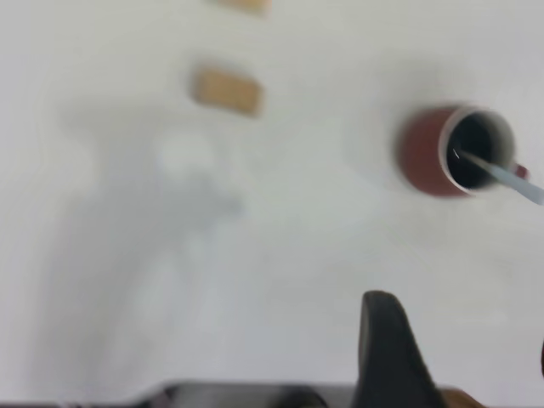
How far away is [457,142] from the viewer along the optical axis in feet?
1.84

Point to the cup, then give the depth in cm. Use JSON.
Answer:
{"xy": [421, 153], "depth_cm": 53.1}

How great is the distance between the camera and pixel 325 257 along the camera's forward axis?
0.56 m

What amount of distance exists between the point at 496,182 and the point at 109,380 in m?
0.43

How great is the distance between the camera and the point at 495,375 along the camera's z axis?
614 millimetres

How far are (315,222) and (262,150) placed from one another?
9.6 cm

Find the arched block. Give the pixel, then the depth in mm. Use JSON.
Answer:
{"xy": [227, 90], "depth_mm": 496}

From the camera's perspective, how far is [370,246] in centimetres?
57.3

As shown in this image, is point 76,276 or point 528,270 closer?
point 76,276

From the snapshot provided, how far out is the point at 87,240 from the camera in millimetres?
512

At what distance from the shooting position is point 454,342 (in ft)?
1.97

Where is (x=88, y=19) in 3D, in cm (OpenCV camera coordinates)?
(-17.8, -18.0, 49.5)

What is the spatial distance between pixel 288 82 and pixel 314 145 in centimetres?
7.2

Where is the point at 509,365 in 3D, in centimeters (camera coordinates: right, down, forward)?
(27.2, 18.3, 61.7)

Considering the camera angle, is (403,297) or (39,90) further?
(403,297)

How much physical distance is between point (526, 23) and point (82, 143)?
49.9 cm

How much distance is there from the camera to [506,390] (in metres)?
0.62

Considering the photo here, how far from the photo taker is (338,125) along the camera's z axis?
21.94 inches
